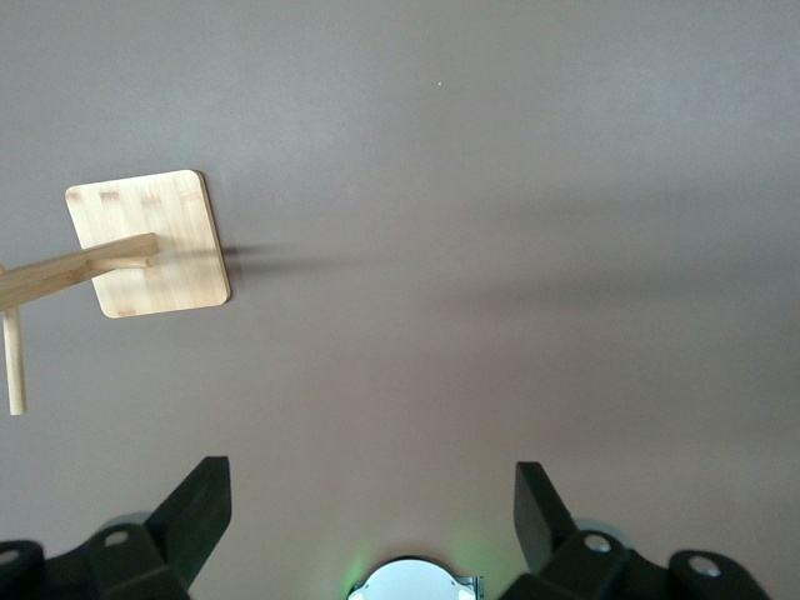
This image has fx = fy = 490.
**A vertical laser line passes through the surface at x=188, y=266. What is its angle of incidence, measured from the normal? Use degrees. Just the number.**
1

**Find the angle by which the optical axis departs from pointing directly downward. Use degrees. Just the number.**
16

